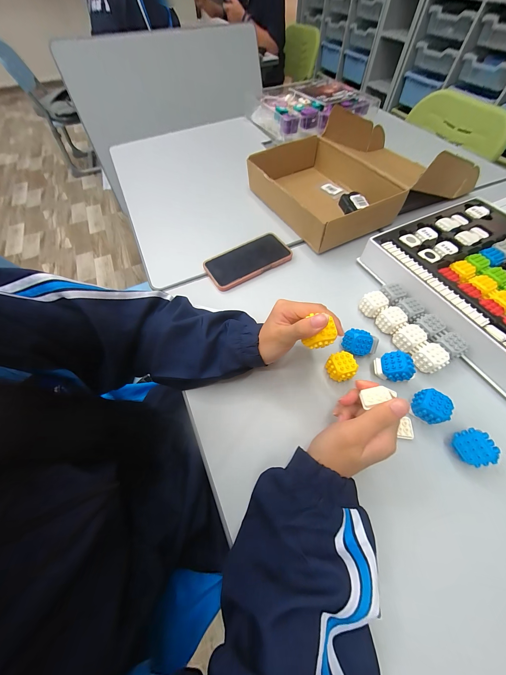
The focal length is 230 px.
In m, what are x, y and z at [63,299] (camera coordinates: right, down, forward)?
(-0.238, -0.048, 0.290)

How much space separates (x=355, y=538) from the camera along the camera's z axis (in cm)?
22.2

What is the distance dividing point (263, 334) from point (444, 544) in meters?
0.314

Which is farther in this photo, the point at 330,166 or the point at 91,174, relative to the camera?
the point at 91,174

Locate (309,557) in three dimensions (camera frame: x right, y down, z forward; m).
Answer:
(0.048, 0.185, 0.194)

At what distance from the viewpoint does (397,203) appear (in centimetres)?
44.5

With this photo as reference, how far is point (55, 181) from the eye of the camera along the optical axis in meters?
1.721

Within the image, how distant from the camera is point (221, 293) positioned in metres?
0.434

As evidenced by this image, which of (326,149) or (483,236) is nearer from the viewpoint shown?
(483,236)

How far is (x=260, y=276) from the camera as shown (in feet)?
1.468

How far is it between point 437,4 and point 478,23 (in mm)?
239

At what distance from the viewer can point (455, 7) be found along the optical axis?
3.993ft

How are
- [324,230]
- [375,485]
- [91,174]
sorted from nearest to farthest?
[375,485], [324,230], [91,174]

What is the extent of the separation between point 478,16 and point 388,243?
6.086 ft

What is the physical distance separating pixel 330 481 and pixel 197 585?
11.19 inches

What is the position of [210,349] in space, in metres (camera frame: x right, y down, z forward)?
(-0.057, 0.016, 0.308)

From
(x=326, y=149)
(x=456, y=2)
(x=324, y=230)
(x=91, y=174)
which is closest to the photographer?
(x=324, y=230)

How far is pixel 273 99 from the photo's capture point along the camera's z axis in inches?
29.74

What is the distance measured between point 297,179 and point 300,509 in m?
0.712

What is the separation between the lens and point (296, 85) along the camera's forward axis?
0.795m

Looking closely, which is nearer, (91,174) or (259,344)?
(259,344)

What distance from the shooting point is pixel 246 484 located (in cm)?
28.4

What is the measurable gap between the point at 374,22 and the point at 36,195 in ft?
8.775
